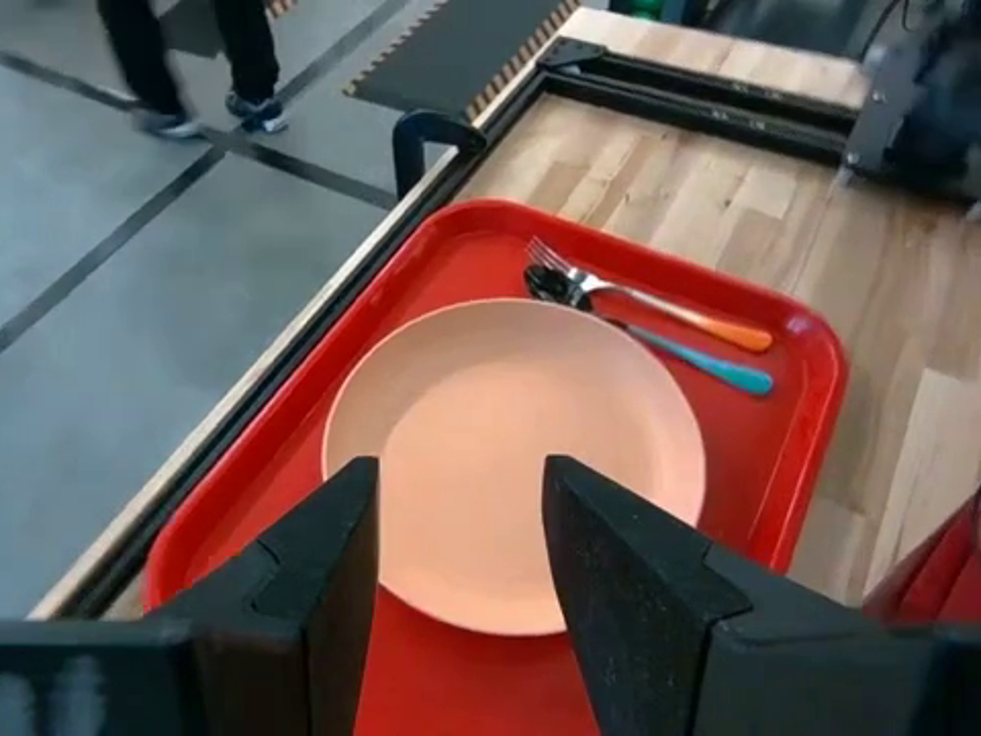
### Is the gripper going to be short of the plate at [511, 461] even after moving 150 mm in the direction it points?
yes

### On which side, left or right, of the fingers is the plate at [511, 461]?
right

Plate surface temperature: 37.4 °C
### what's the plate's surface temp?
37.4 °C

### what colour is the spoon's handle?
The spoon's handle is teal blue.

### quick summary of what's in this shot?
A gripper is over a peach plate on a red tray with a fork and spoon, on a wooden table, with someone's legs in the background.

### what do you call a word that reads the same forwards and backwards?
It's called a palindrome.

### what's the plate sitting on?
A red tray.

